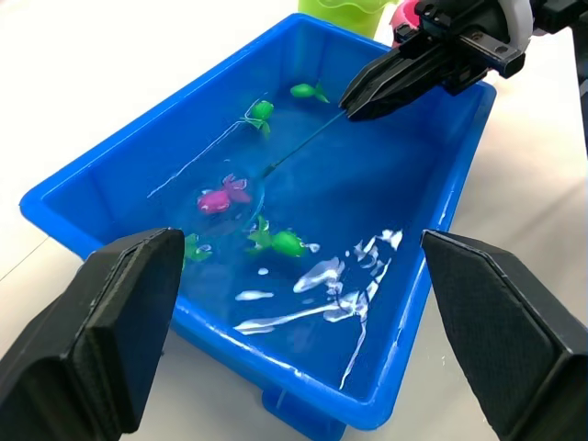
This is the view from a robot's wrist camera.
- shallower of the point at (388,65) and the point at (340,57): the point at (388,65)
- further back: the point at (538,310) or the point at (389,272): the point at (389,272)
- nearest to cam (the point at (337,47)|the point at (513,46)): the point at (513,46)
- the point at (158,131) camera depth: 228 millimeters
